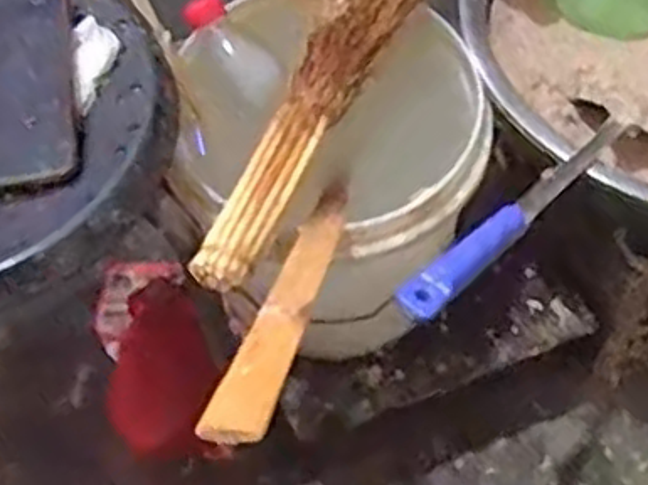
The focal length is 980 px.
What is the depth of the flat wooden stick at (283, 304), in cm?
58.1
